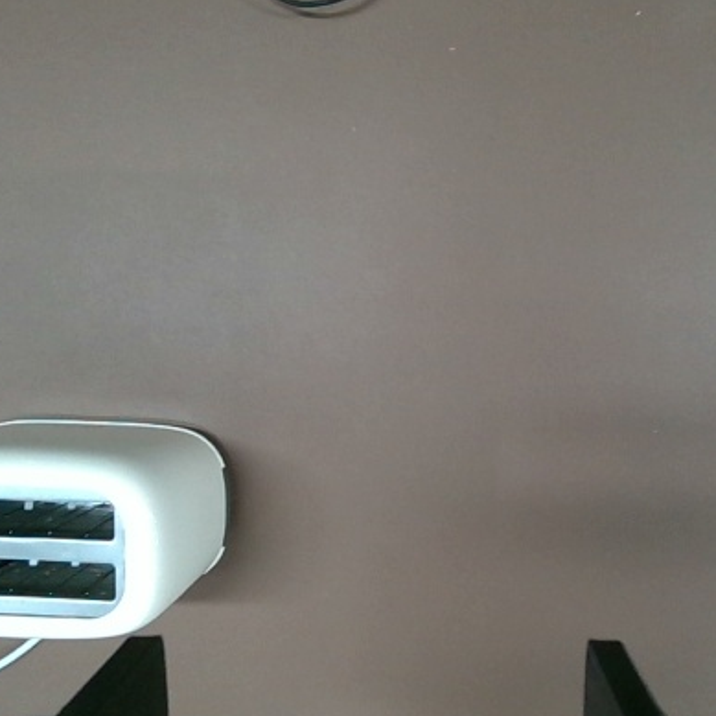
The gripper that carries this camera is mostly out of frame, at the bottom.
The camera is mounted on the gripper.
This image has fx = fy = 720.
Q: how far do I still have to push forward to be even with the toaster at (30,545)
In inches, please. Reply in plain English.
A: Along the tool axis, the toaster at (30,545) sits beyond the tool tip by 12.9 inches.
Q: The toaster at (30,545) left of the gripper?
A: yes
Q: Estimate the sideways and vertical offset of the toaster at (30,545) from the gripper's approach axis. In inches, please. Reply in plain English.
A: To line the gripper up with the toaster at (30,545) in its own frame, it should move 10.4 inches left and 2.4 inches down.
